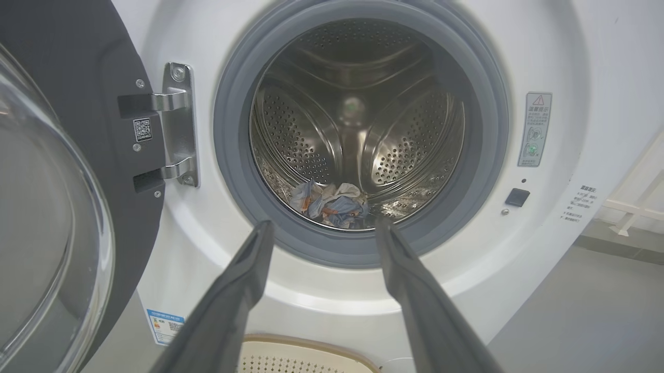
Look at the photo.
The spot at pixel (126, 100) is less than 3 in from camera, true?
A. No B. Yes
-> A. No
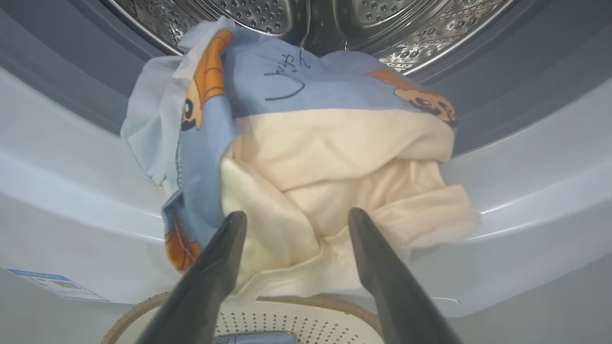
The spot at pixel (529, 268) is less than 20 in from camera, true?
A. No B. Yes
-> B. Yes
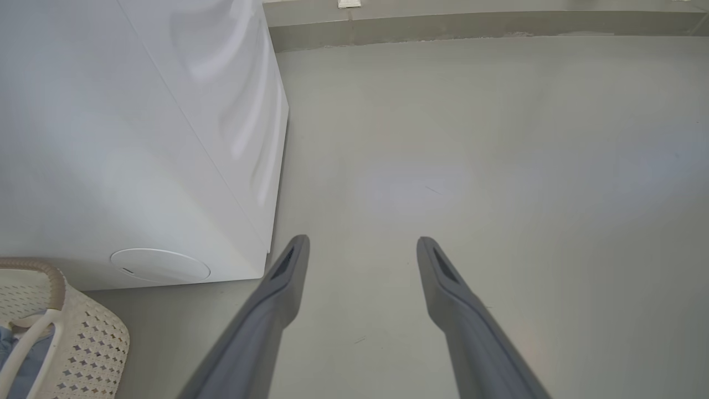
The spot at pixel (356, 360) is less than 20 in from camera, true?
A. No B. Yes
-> B. Yes
